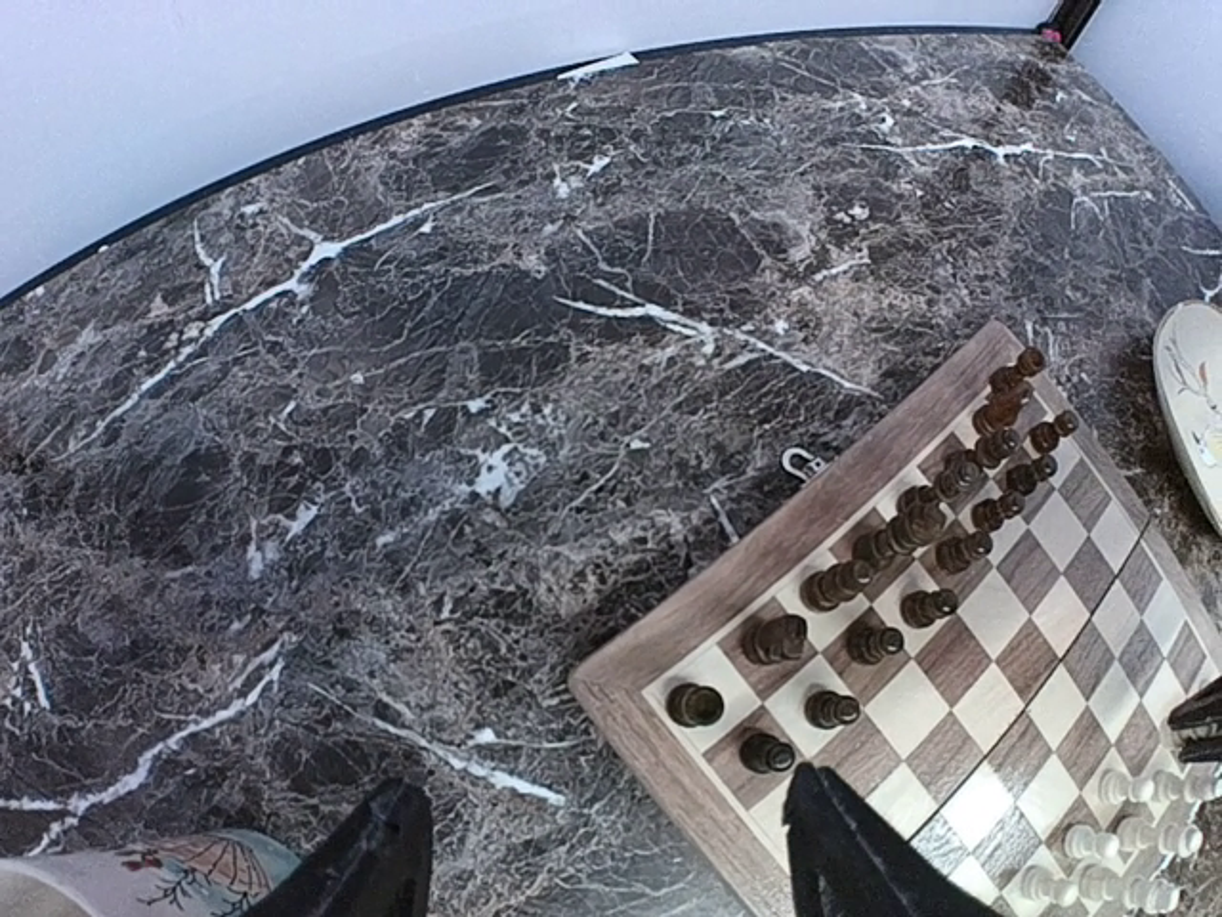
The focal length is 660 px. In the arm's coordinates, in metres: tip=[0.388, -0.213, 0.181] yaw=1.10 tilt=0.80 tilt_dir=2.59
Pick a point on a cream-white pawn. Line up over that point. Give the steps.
Cream-white pawn: pixel (1117, 788)
Where the gripper would land: (575, 750)
Offset right in the image ≈ 0.257 m
Offset up in the image ≈ -0.051 m
Image right, in the arm's axes = (cos(yaw), sin(yaw)) = (cos(1.10), sin(1.10)) = (0.454, 0.891)
Image up, in the arm's axes = (-sin(yaw), cos(yaw)) = (-0.891, 0.454)
Move = offset right × image right + offset up × image up = 0.257 × (0.454, 0.891) + (-0.051) × (-0.891, 0.454) = (0.162, 0.206) m
Goal = tip + move = (0.388, -0.213) + (0.162, 0.206) = (0.550, -0.007) m
Length of the move = √(0.162² + 0.206²) = 0.262 m
Lined up before moving (within 0.02 m)? 0.262 ≥ 0.02, so no
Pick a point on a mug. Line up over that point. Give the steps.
Mug: pixel (214, 874)
Where the gripper would land: (575, 750)
Offset right in the image ≈ -0.121 m
Offset up in the image ≈ -0.048 m
Image right, in the arm's axes = (cos(yaw), sin(yaw)) = (cos(1.10), sin(1.10)) = (0.454, 0.891)
Image up, in the arm's axes = (-sin(yaw), cos(yaw)) = (-0.891, 0.454)
Move = offset right × image right + offset up × image up = -0.121 × (0.454, 0.891) + (-0.048) × (-0.891, 0.454) = (-0.012, -0.130) m
Goal = tip + move = (0.388, -0.213) + (-0.012, -0.130) = (0.376, -0.343) m
Length of the move = √((-0.012)² + (-0.130)²) = 0.131 m
Lined up before moving (within 0.02 m)? 0.131 ≥ 0.02, so no
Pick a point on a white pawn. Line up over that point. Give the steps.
White pawn: pixel (1037, 883)
Where the gripper would land: (575, 750)
Offset right in the image ≈ 0.198 m
Offset up in the image ≈ -0.083 m
Image right, in the arm's axes = (cos(yaw), sin(yaw)) = (cos(1.10), sin(1.10)) = (0.454, 0.891)
Image up, in the arm's axes = (-sin(yaw), cos(yaw)) = (-0.891, 0.454)
Move = offset right × image right + offset up × image up = 0.198 × (0.454, 0.891) + (-0.083) × (-0.891, 0.454) = (0.164, 0.139) m
Goal = tip + move = (0.388, -0.213) + (0.164, 0.139) = (0.552, -0.074) m
Length of the move = √(0.164² + 0.139²) = 0.215 m
Lined up before moving (within 0.02 m)? 0.215 ≥ 0.02, so no
